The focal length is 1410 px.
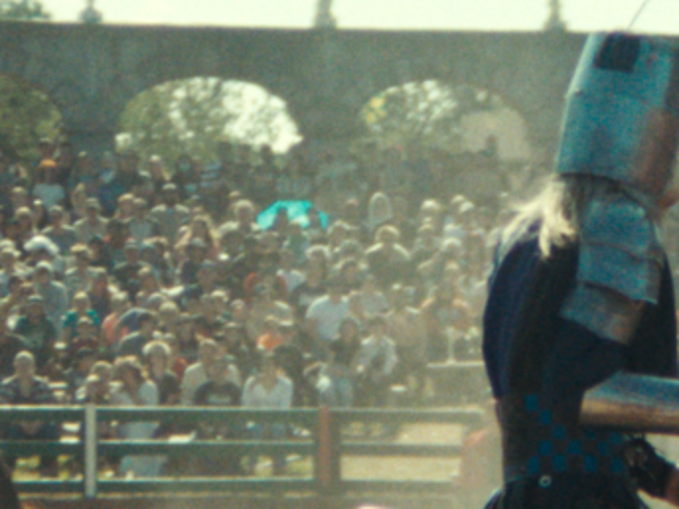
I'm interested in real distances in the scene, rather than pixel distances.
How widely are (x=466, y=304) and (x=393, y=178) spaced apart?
3939mm

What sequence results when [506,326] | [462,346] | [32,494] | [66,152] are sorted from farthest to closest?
[66,152]
[462,346]
[32,494]
[506,326]

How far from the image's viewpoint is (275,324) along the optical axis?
12.2 metres

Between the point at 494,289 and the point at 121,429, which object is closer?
the point at 494,289

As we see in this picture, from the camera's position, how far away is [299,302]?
13.5m

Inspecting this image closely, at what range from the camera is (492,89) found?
2023 cm

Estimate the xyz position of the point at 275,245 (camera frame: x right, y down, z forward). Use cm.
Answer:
(-64, -9, 1419)

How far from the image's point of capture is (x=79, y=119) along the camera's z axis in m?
20.0

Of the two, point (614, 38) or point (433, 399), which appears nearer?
point (614, 38)

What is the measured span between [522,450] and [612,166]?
593 millimetres

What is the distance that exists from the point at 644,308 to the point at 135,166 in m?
14.2

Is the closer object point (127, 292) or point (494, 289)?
point (494, 289)

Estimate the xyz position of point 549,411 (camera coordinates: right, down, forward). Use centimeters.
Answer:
(40, 30, 268)

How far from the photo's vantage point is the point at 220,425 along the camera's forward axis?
36.9 ft

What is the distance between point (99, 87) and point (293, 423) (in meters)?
9.95

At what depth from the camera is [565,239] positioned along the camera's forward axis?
2.70 meters

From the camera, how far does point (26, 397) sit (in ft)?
38.0

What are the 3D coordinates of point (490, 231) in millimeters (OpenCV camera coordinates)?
(1648, -246, 15265)

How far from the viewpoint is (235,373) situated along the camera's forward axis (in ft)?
38.4

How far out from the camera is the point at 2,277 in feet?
44.4

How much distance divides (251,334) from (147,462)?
5.80ft

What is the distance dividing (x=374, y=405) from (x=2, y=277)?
3913mm

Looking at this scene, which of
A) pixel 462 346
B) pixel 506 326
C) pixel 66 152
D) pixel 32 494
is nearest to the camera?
pixel 506 326
